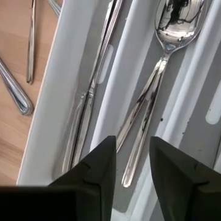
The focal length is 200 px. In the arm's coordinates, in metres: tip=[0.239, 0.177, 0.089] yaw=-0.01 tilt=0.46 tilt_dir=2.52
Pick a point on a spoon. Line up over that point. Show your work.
Spoon: pixel (166, 61)
Where the gripper would land: (162, 119)
Gap right in the image ≈ 0.002 m
Gap up in the image ≈ 0.056 m
Image right, in the arm's axes = (cos(yaw), sin(yaw)) = (cos(-0.01), sin(-0.01)) = (1.000, -0.010)
Image up, in the arm's axes = (-sin(yaw), cos(yaw)) = (0.010, 1.000)
Move = gap right × image right + gap up × image up = 0.002 × (1.000, -0.010) + 0.056 × (0.010, 1.000) = (0.003, 0.056) m
Goal = tip + move = (0.239, 0.177) + (0.003, 0.056) = (0.242, 0.233) m
Distance to move = √(0.003² + 0.056²) = 0.056 m
Lined up before moving (within 0.02 m)? 0.056 ≥ 0.02, so no
